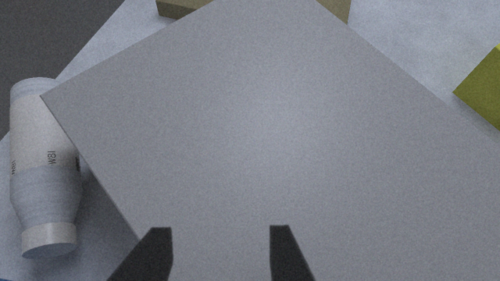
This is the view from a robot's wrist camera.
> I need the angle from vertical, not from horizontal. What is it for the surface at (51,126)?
55°
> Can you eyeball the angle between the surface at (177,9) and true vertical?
1°
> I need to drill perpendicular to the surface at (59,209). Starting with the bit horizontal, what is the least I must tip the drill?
40°
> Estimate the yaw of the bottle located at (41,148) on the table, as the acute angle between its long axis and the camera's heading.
21°
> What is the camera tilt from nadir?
27°
